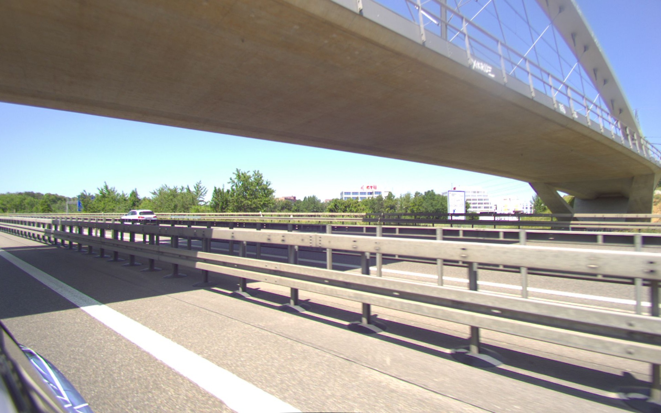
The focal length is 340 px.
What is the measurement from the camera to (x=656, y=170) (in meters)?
30.0

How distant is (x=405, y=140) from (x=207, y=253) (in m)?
12.3

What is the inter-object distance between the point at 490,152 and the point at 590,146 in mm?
5493

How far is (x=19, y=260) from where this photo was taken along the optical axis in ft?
35.2

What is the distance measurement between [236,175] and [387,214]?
73.2 feet

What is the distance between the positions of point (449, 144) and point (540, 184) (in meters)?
25.0

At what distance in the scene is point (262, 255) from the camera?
1194 centimetres

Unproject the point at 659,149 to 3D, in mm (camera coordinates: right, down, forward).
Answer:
(29000, -4713, 29817)

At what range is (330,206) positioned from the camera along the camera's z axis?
32.6 m

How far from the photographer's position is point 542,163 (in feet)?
89.6

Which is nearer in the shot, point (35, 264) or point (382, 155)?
point (35, 264)

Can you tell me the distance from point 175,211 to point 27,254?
45.2m

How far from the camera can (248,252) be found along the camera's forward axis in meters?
12.6

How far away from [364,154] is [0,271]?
1881cm

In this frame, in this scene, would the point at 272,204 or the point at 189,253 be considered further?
the point at 272,204

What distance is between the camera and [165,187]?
6034 cm

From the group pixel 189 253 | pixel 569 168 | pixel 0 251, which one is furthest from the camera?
pixel 569 168

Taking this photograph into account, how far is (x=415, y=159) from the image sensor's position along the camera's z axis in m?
25.4

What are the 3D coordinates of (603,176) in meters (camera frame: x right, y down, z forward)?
(27.10, -2.72, 33.51)

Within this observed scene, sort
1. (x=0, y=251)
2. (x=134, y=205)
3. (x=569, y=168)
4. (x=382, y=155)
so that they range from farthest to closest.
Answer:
1. (x=134, y=205)
2. (x=569, y=168)
3. (x=382, y=155)
4. (x=0, y=251)

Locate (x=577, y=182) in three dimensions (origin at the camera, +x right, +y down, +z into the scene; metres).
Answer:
(28.83, -2.58, 39.28)

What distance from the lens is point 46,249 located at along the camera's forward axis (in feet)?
46.7

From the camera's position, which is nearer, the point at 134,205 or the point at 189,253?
the point at 189,253
